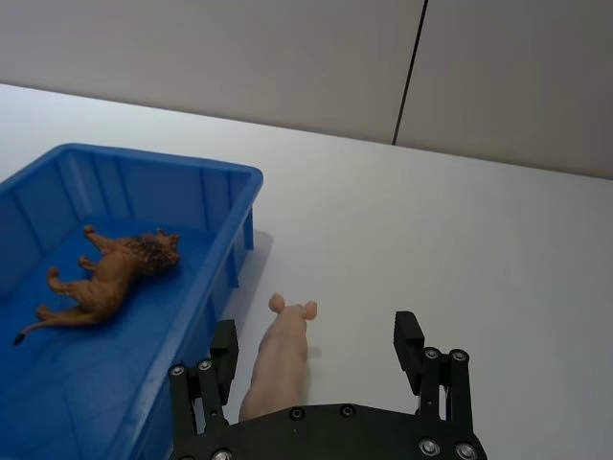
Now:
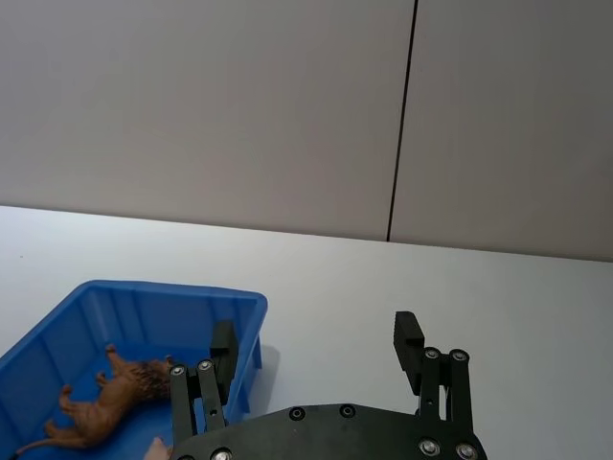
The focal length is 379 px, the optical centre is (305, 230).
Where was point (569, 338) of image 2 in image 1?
[571, 247]
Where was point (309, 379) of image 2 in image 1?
[302, 263]
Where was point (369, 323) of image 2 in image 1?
[367, 218]
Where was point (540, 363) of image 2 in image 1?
[539, 267]
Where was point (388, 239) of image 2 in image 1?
[394, 142]
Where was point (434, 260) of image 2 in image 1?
[440, 166]
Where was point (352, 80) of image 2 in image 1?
out of view
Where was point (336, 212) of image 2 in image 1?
[341, 108]
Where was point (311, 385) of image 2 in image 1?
[304, 269]
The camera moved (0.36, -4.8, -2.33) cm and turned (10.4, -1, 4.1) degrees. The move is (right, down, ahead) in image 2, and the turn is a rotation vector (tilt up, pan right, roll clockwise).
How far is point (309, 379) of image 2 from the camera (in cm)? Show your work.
Same point in image 1: (302, 263)
Lens distortion: small
Without the rotation = (302, 263) rotated by (-10.4, 1, -4.1) degrees = (314, 334)
Shift in y = 334 - 379 = -45 px
Pixels from centre = 334 - 230 = 104 px
Depth = (focal length * move down - pixels from centre * move ahead) / shift = (379 * (-4.8) - 104 * (-2.33)) / (-45) = (-1819.2 - (-242.32)) / (-45) = -1576.88 / (-45) = 35.0 cm
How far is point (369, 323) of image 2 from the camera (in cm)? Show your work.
Same point in image 1: (367, 218)
Lens distortion: small
Without the rotation = (367, 218) rotated by (-10.4, 1, -4.1) degrees = (376, 283)
Shift in y = 283 - 323 = -40 px
Pixels from centre = 283 - 230 = 53 px
Depth = (focal length * move down - pixels from centre * move ahead) / shift = (379 * (-4.8) - 53 * (-2.33)) / (-40) = (-1819.2 - (-123.49)) / (-40) = -1695.71 / (-40) = 42.4 cm
